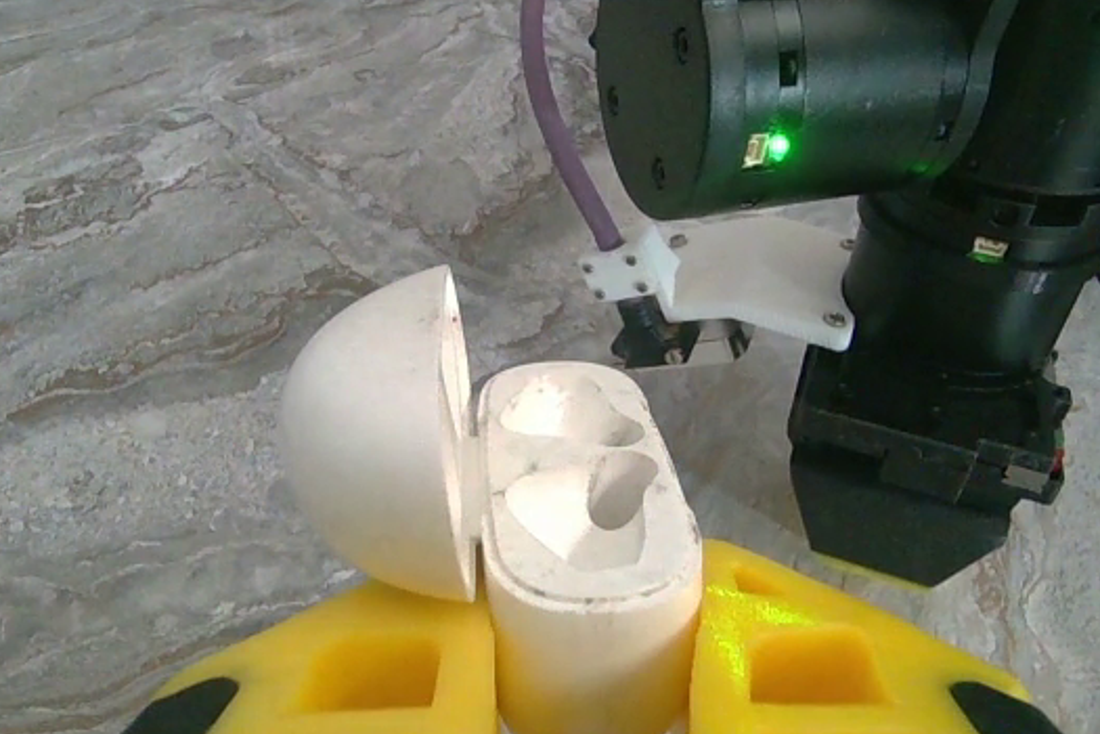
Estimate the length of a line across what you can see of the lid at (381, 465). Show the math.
Physical size ≈ 2.7 cm
Edges: (362, 297), (396, 585)
Size in pixels = √((396 − 362)² + (585 − 297)²) = 290 px
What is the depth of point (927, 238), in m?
0.197
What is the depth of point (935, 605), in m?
0.276
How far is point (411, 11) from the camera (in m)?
0.540
